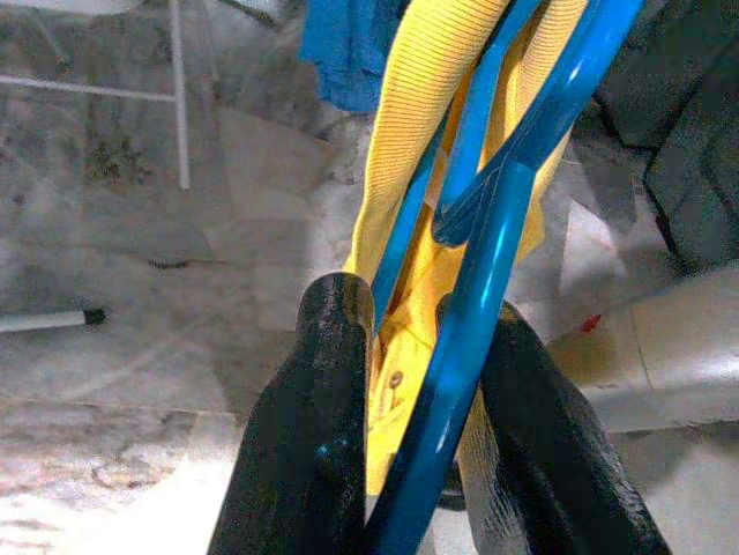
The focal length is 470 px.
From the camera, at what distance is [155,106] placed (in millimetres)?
1105

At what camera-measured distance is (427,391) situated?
0.233 feet

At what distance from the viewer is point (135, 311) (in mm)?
811

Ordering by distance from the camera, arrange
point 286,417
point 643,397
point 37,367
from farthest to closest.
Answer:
point 37,367 > point 643,397 > point 286,417

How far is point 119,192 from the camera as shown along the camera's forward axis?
37.09 inches

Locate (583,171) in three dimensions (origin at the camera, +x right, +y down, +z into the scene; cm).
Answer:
(55.3, -27.5, 122.1)

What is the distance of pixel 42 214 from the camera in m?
0.885

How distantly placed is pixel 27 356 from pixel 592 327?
82.2cm

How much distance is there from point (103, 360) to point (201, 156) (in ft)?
1.626

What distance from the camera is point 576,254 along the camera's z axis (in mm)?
1050

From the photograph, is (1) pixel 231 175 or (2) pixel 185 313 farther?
(1) pixel 231 175

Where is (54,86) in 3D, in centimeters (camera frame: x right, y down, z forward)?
(-62.3, -37.1, 90.2)

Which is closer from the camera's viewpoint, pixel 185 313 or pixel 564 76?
pixel 564 76

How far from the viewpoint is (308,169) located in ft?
3.524

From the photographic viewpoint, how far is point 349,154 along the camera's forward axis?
3.712 feet

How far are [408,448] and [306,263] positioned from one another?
0.869 metres

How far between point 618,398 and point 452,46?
306mm

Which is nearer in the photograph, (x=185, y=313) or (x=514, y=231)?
(x=514, y=231)

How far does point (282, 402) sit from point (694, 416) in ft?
1.083

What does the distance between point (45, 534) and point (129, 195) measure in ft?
1.981

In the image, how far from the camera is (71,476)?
0.662 metres

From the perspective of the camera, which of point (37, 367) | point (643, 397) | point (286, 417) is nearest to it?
point (286, 417)

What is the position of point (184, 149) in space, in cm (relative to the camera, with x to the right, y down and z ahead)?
(-38.9, -25.9, 95.1)
